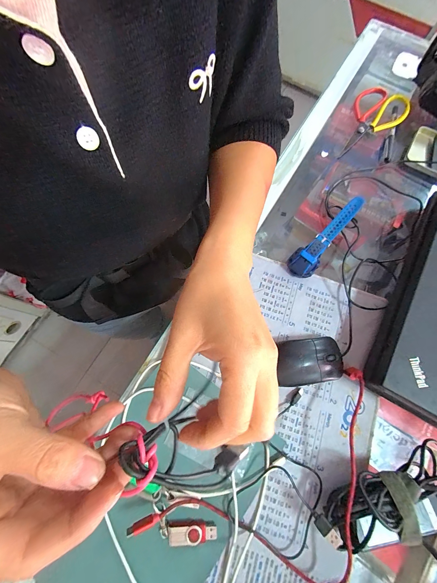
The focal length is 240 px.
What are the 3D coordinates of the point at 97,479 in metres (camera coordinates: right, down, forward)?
(-0.060, 0.093, 0.121)

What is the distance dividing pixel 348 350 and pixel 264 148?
0.274m

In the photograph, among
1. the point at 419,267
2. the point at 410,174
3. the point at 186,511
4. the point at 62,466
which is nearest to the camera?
the point at 62,466

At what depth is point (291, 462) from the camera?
29.4 cm

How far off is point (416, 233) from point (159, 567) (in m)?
0.549

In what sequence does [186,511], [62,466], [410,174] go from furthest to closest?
[410,174] → [186,511] → [62,466]

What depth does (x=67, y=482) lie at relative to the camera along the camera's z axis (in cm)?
11.5

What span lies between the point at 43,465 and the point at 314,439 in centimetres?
30.3

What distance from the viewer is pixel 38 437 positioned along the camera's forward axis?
117 mm

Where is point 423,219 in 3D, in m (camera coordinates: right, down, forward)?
(0.315, -0.111, 0.376)

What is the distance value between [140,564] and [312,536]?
0.194m

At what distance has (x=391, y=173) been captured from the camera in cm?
45.0

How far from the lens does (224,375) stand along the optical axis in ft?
0.435

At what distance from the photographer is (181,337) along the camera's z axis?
0.476ft

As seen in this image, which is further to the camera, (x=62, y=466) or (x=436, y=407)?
(x=436, y=407)

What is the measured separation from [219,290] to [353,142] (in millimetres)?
461

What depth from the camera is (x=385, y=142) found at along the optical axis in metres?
0.442

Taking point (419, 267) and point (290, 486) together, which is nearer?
point (290, 486)

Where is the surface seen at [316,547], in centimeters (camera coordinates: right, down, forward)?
(11.1, 28.9, 27.7)

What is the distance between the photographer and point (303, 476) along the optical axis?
29.6cm

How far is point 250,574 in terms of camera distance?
26.9 cm

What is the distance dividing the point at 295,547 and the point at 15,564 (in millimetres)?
301

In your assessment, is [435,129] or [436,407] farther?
[435,129]
